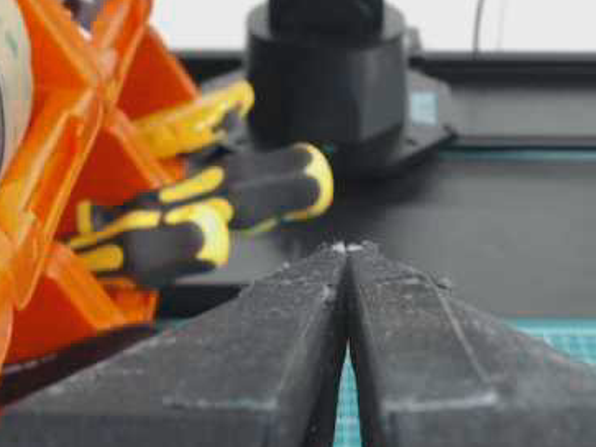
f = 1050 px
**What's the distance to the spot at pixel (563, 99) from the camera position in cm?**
90.2

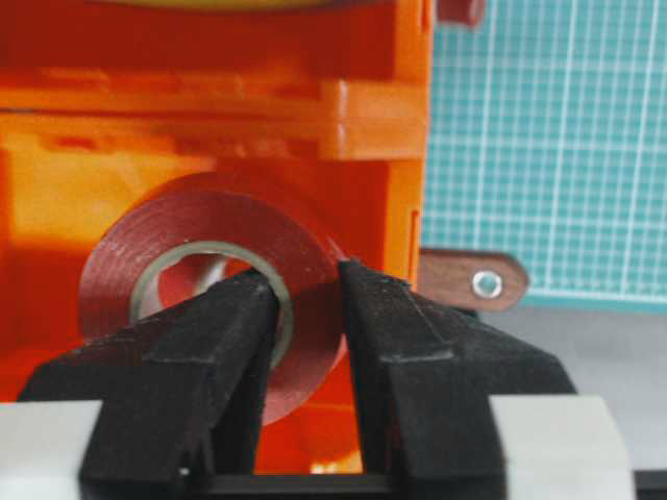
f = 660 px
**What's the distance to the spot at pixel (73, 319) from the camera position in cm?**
25.6

